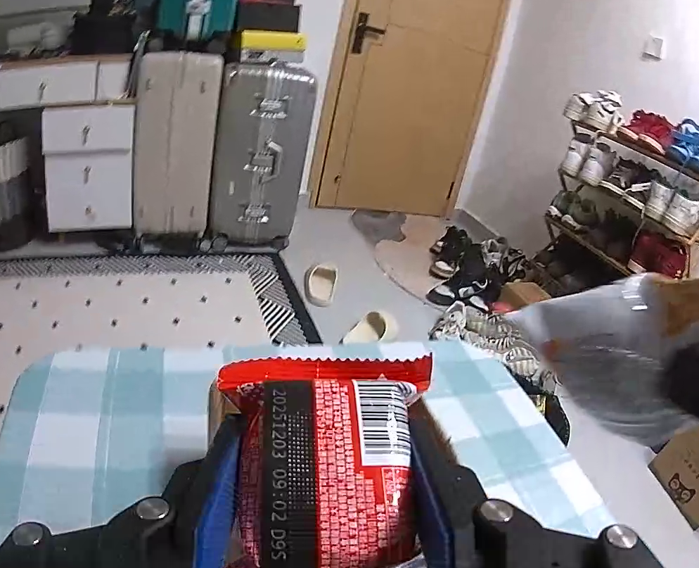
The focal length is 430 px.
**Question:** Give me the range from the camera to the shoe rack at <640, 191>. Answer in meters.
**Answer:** 1.33m

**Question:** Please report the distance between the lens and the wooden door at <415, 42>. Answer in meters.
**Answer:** 2.11m

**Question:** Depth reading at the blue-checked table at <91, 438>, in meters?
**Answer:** 0.39m

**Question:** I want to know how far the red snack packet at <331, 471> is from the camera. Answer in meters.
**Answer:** 0.09m

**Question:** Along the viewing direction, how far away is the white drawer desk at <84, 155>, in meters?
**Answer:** 1.34m

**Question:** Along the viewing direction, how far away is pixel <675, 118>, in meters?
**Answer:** 1.41m

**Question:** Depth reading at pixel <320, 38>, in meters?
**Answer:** 1.91m

